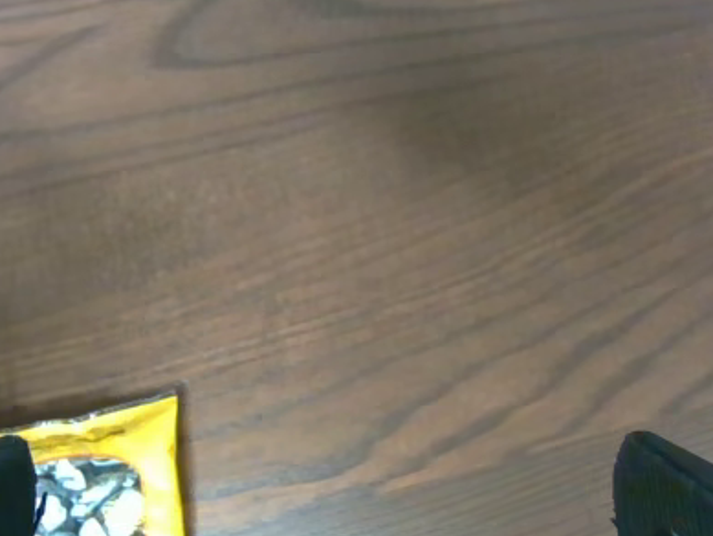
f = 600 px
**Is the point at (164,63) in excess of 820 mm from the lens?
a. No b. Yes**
a

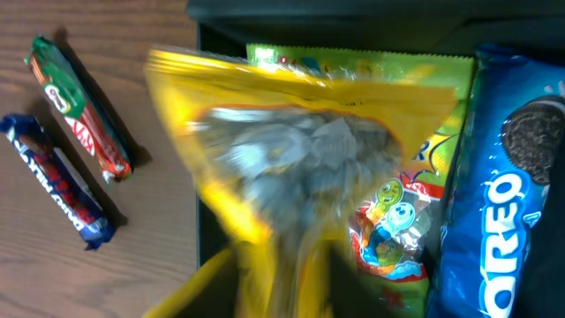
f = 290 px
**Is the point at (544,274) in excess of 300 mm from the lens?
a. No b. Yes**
a

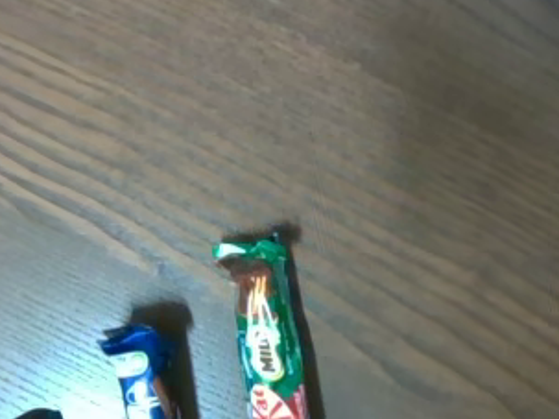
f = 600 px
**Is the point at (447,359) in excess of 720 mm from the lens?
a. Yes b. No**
b

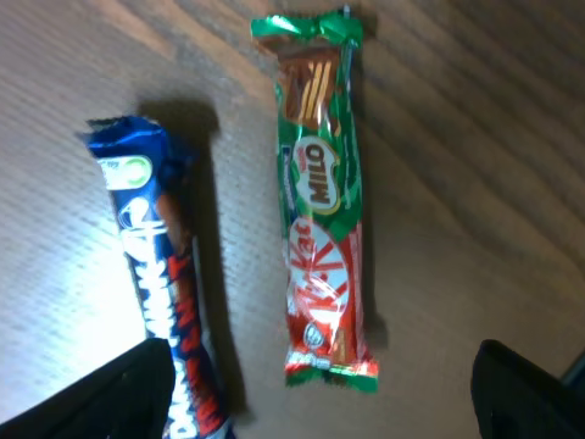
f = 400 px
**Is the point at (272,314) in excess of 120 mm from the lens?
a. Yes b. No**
a

